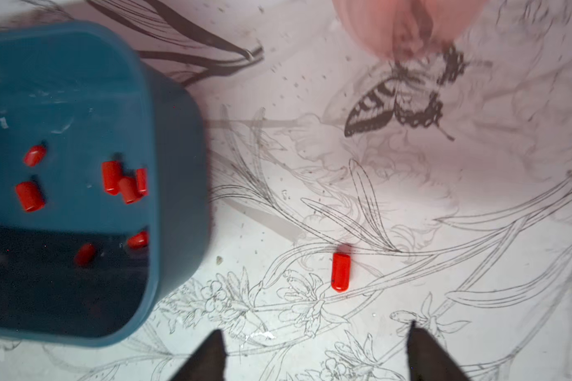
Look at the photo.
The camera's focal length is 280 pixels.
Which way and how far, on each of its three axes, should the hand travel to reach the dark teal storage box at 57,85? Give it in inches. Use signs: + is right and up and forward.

(-8.0, +2.3, +6.3)

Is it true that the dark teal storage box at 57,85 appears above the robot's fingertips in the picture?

yes

